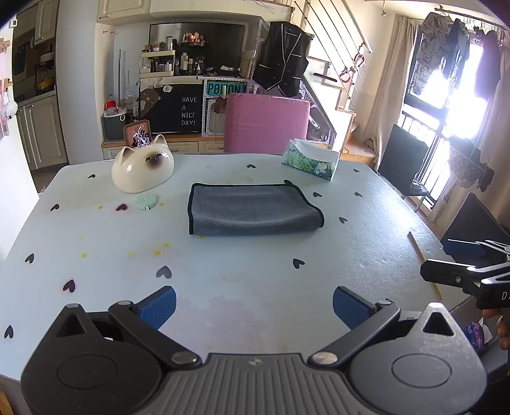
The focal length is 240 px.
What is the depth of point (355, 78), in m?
1.909
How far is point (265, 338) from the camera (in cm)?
32.9
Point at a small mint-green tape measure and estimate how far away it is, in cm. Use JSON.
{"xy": [146, 202], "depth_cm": 50.5}
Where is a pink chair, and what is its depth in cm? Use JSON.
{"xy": [266, 123], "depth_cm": 184.4}
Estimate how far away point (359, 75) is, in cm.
192.5
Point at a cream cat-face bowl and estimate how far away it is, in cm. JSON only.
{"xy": [143, 171], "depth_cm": 51.7}
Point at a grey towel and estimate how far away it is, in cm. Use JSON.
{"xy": [253, 209], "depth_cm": 53.6}
